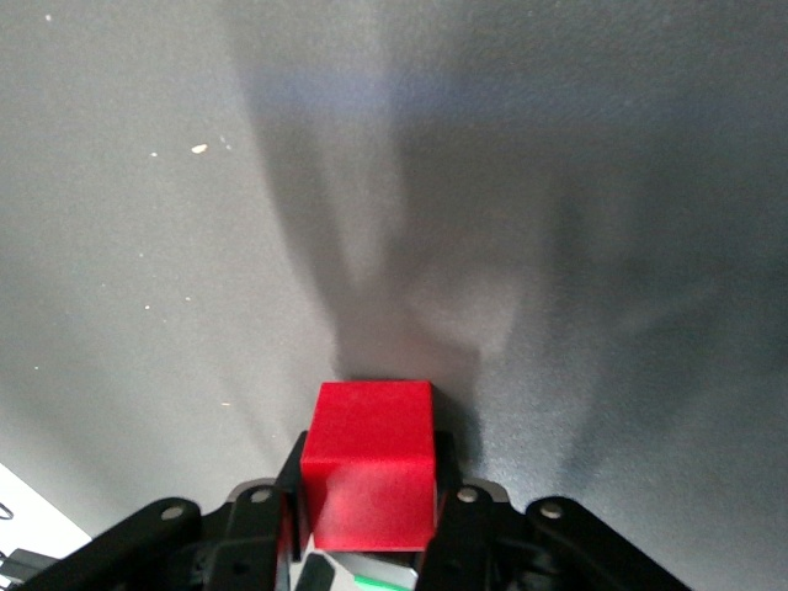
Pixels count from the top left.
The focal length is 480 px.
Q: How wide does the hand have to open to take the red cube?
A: 0.035 metres
